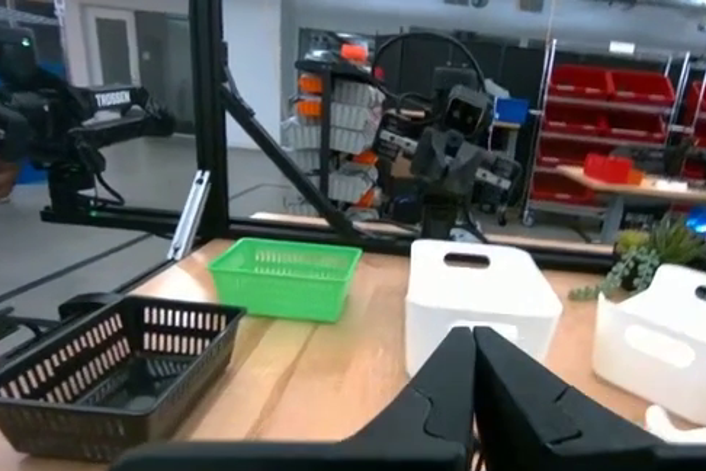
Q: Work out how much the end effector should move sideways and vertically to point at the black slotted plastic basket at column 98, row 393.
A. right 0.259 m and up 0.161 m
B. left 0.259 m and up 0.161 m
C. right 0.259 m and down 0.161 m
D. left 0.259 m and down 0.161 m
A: D
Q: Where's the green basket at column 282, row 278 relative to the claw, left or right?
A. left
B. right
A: A
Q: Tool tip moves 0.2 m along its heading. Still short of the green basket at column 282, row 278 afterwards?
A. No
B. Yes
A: B
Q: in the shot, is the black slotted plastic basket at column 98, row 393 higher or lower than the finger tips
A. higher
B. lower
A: B
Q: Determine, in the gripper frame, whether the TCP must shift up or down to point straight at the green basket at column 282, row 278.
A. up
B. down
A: B
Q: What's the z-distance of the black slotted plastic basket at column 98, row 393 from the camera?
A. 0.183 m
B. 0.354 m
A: B
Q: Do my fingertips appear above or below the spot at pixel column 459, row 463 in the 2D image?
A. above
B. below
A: A
